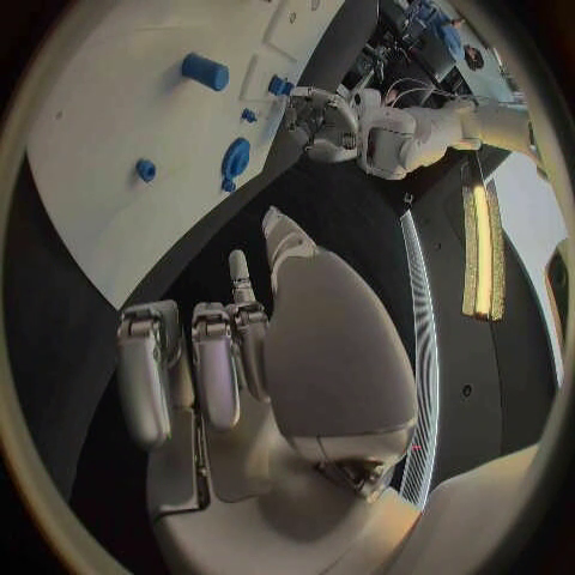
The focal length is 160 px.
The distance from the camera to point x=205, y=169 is 19 centimetres.
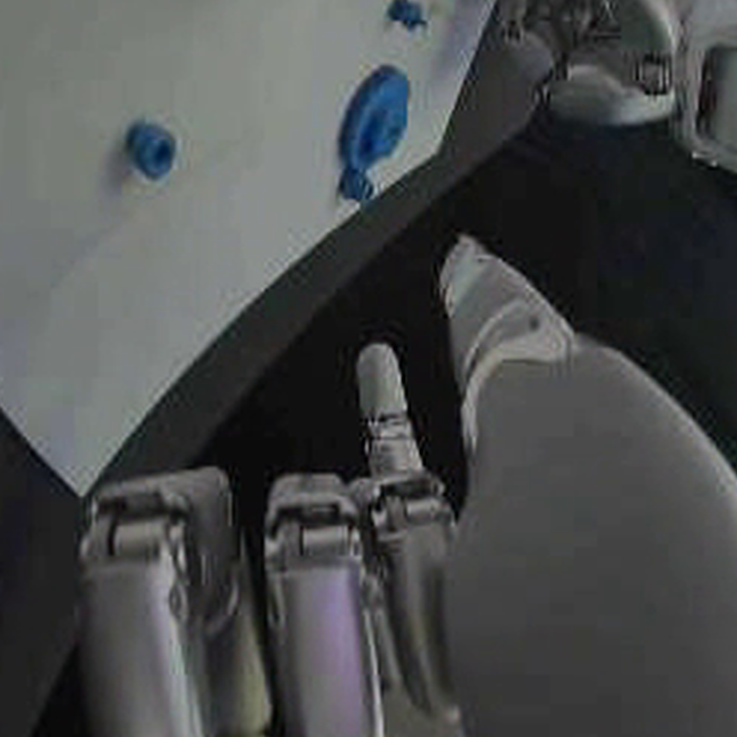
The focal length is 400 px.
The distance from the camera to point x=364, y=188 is 29 centimetres.
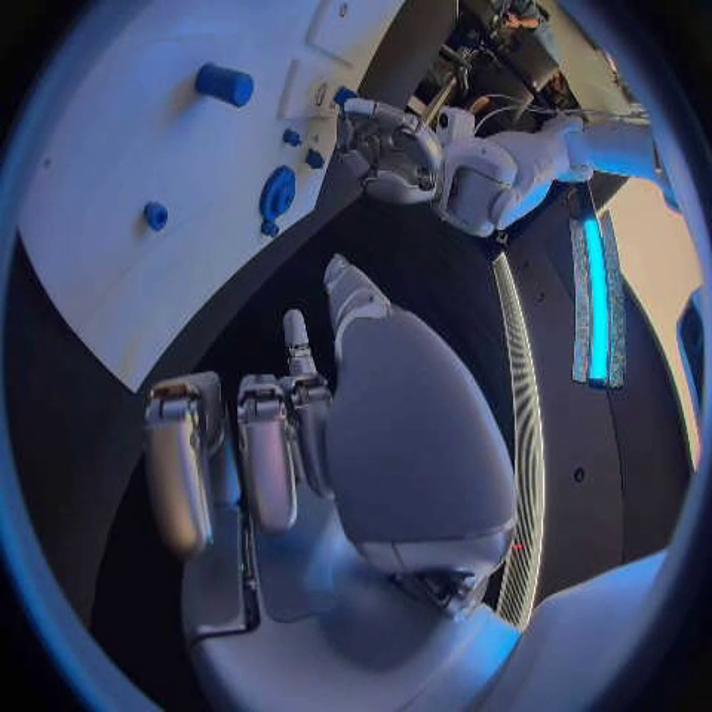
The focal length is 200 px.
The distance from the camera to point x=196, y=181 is 11 centimetres.
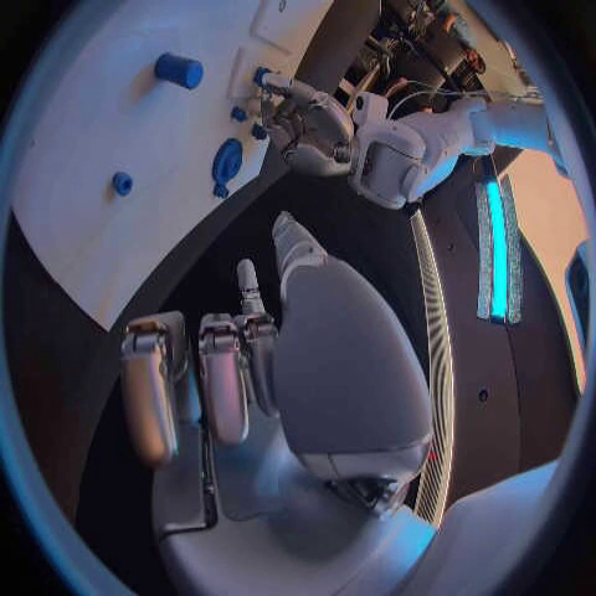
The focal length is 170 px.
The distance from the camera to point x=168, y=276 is 25 centimetres.
